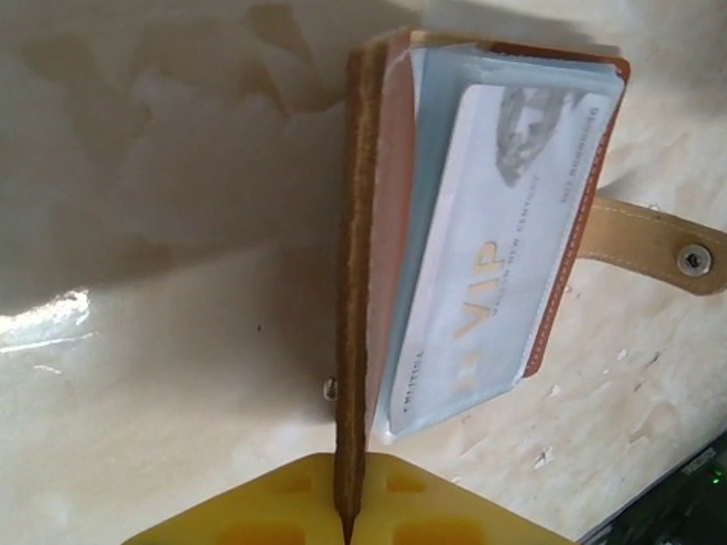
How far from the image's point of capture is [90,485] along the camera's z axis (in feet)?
0.405

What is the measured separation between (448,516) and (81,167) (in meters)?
0.076

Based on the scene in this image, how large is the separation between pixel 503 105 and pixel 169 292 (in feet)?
0.254

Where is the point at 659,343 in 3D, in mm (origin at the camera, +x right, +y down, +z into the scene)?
(143, 34, 292)

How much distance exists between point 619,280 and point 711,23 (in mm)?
94

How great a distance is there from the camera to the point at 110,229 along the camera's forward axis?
0.102m

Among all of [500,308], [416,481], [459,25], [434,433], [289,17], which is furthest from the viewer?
[434,433]

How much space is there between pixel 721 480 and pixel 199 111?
0.471 meters

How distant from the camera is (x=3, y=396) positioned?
4.08 inches

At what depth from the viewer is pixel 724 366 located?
0.384m

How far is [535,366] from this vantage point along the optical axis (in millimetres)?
196

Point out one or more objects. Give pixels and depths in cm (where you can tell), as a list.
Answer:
- card holder (389, 173)
- bench (96, 204): 9.9 cm

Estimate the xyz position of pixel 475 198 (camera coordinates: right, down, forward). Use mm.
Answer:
(25, -16, 132)

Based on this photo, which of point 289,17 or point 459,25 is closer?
point 289,17

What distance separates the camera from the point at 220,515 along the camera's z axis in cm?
7.1

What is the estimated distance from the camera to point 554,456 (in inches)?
10.80

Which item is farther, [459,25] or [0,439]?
[459,25]

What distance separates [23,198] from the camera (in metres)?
0.091
